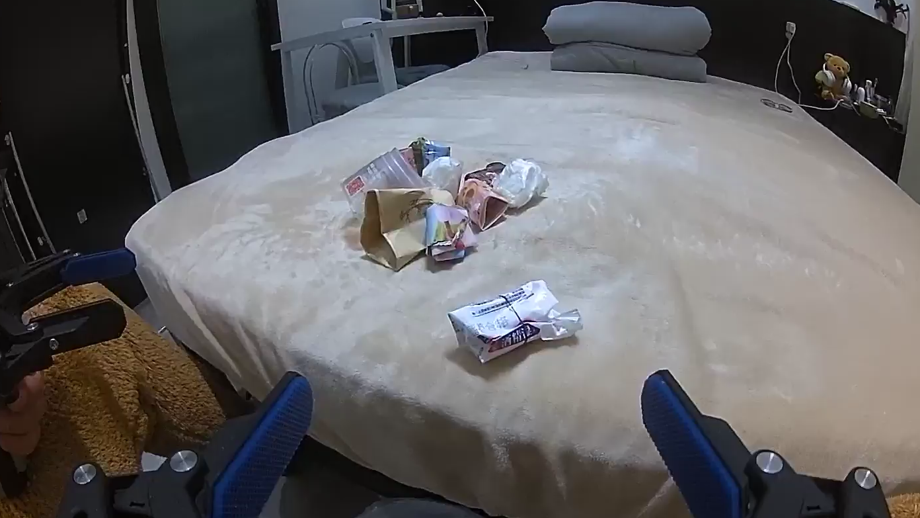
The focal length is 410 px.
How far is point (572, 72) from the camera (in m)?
1.377
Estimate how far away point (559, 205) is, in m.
0.417
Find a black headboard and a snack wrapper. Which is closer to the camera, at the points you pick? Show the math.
Black headboard: at (747, 9), depth ≈ 130.7 cm
Snack wrapper: at (494, 326), depth ≈ 26.8 cm
Depths: 26.8 < 130.7
Closer: snack wrapper
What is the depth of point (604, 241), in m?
0.368
